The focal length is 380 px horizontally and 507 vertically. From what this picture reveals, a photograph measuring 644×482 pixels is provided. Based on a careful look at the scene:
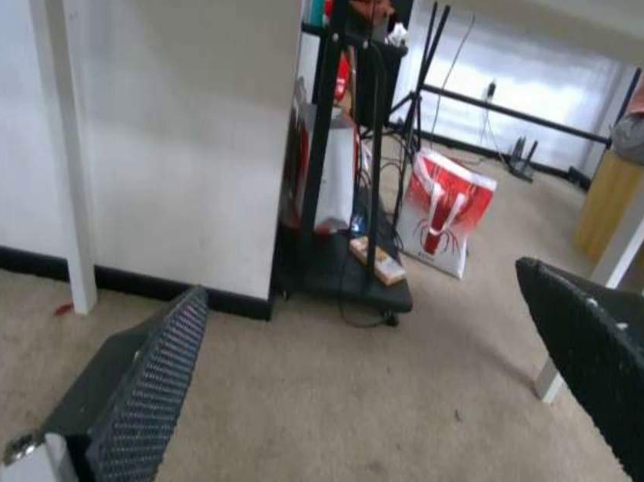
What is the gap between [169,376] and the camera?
0.305ft

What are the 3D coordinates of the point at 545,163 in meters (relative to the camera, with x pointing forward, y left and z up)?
(2.982, -1.803, 0.466)

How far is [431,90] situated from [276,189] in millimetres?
2008

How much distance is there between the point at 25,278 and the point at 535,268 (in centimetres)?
111.9

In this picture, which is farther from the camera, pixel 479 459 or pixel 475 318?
pixel 475 318

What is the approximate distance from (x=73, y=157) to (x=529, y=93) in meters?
2.963

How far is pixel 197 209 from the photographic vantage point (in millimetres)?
872

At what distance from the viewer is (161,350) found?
0.089 metres

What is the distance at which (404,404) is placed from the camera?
2.880 ft

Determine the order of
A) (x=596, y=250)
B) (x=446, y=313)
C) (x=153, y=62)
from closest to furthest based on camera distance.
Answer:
(x=153, y=62), (x=446, y=313), (x=596, y=250)

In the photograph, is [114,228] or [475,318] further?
[475,318]

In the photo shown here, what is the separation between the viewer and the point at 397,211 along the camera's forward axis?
147.8cm

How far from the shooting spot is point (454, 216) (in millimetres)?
1300

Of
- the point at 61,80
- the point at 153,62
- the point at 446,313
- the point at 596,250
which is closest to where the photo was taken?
the point at 61,80

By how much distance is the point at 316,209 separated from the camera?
3.331 ft

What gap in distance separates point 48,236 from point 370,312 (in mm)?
841

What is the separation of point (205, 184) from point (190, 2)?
0.279m

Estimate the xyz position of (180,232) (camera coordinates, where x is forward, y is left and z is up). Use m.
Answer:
(0.892, 0.334, 0.014)

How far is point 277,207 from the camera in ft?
2.876

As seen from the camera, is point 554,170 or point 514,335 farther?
point 554,170

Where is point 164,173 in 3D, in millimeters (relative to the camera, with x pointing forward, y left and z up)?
(840, 350, 111)

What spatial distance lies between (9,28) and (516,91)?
2.932m

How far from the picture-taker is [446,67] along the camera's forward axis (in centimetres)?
269.2
